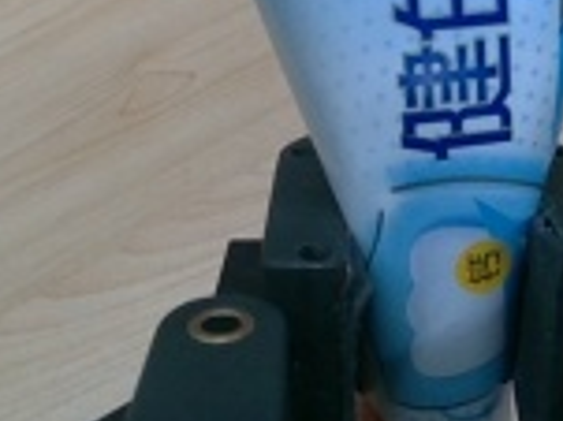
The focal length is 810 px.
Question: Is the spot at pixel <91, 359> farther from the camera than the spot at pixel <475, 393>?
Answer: yes

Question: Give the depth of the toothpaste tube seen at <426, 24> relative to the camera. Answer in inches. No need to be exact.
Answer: around 3 inches

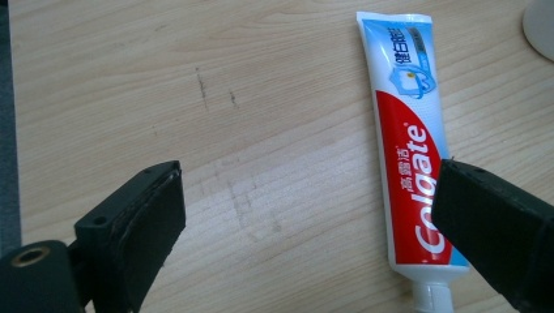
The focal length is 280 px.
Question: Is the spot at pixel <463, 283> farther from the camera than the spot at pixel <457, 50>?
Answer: no

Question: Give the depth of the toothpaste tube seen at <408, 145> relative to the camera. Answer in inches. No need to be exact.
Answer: around 6 inches

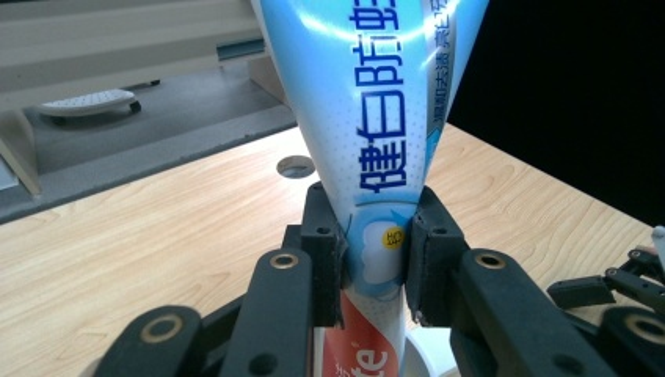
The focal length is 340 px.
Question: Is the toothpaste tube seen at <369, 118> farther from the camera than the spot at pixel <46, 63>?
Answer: no

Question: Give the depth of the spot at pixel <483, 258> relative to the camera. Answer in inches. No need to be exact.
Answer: around 3 inches

